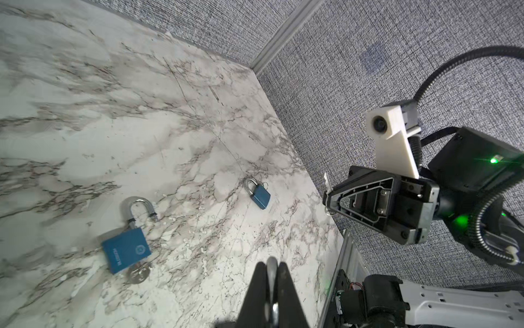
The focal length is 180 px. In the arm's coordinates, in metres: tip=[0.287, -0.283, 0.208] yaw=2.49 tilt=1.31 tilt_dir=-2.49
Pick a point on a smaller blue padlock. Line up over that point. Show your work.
Smaller blue padlock: at (259, 195)
Spot straight below the gripper: (268, 274)
Gap right in the picture ≈ 0.155 m (as if seen from straight overhead; perspective puts the point's pixel left of the landing spot)
Gap up in the picture ≈ 0.206 m
Picture right, in the arm's axes = (cos(yaw), sin(yaw)) = (cos(2.49), sin(2.49)) = (-0.795, 0.606)
Picture up, in the arm's axes = (-sin(yaw), cos(yaw)) = (-0.606, -0.795)
Move = gap right × picture right + gap up × picture up = 0.155 × (-0.795, 0.606) + 0.206 × (-0.606, -0.795) = (-0.248, -0.070) m
Goal = tip + move = (0.287, -0.283) + (-0.248, -0.070) = (0.039, -0.353) m
Length of the move = √((-0.248)² + (-0.070)²) = 0.258 m
Lined up before moving (within 0.02 m)? 0.258 ≥ 0.02, so no
